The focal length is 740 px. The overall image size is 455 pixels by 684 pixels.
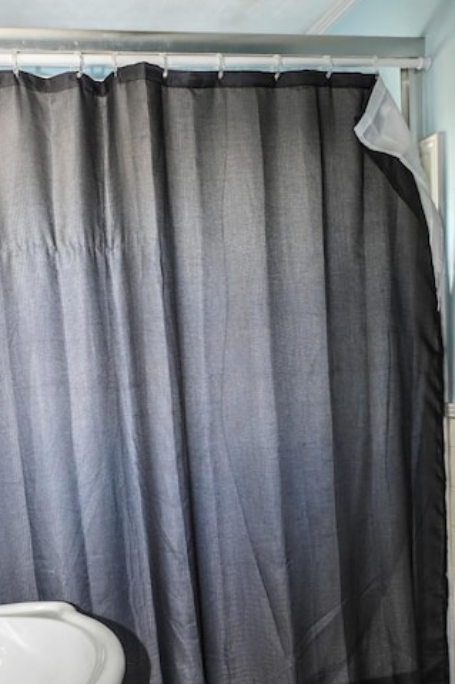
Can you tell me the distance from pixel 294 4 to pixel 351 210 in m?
0.79

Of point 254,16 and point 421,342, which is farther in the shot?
point 254,16

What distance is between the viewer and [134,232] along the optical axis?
176 centimetres

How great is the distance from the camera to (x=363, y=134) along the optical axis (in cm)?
193

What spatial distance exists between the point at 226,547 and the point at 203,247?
73 centimetres

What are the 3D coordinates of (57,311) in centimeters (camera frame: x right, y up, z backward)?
(-39, 7, -171)

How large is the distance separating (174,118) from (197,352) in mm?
538

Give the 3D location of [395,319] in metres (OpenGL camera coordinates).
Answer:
(0.43, 0.05, -1.95)

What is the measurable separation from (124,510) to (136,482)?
3.2 inches

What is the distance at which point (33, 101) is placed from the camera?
1740mm

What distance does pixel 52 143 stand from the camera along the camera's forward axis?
1745mm

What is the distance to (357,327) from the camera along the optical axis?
1.92 m

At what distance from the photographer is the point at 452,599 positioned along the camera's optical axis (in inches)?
75.4

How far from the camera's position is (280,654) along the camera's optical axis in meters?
1.76

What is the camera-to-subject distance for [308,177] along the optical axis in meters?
1.88

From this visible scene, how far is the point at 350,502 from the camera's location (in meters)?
1.89

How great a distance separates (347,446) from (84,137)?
3.19ft

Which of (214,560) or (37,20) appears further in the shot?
(37,20)

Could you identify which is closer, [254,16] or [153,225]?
[153,225]

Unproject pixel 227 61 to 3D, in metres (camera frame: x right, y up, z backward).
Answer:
(-0.01, 0.65, -1.91)

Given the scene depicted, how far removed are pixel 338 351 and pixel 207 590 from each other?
0.69 metres
